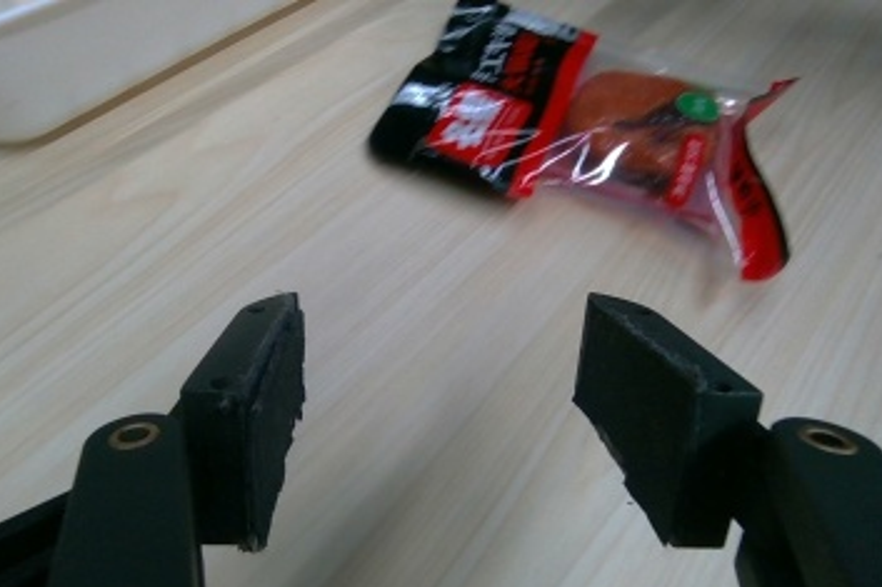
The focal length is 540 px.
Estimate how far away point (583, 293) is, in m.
0.191
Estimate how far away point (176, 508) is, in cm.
5.5
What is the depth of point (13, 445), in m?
0.149
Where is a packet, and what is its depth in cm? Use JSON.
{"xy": [533, 106], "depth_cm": 22.2}
